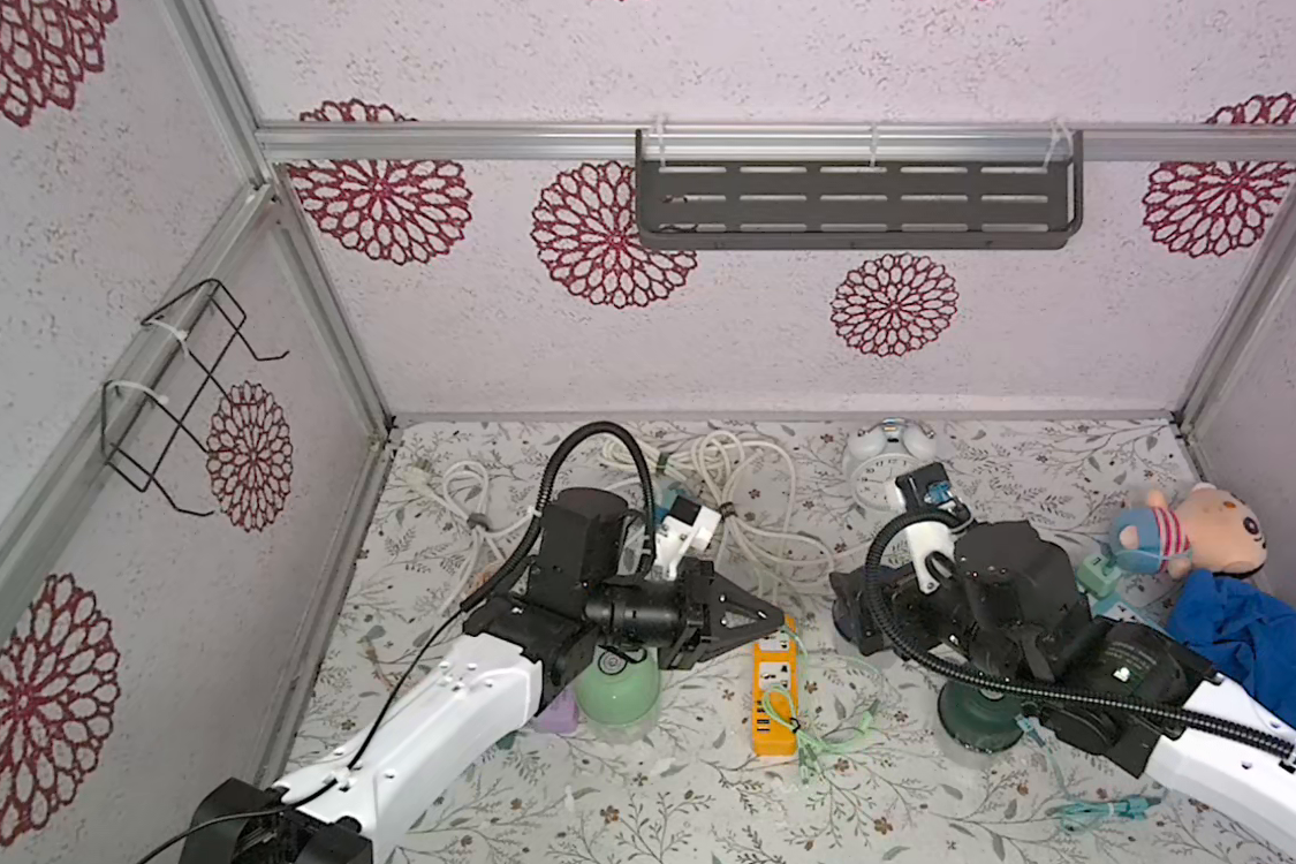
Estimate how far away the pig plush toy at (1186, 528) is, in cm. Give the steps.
Actual size ≈ 17.4 cm
Opposite edges: (1108, 528), (1263, 528)
Apparent size = 1263 − 1108 = 155 px
Focal length ≈ 860 px
Distance = focal length × actual size / apparent size = 860 × 17.4 / 155 = 96.5 cm
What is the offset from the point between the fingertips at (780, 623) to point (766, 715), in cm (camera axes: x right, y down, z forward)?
-0.9, 11.8, 14.2
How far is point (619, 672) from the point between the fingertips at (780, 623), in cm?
19.7
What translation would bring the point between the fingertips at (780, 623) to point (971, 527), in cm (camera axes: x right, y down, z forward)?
13.3, -9.0, -14.4
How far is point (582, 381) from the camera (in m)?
1.24
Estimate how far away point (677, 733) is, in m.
0.94
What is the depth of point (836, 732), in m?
0.94
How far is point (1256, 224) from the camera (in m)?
1.05
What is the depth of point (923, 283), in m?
1.13
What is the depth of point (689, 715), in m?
0.95
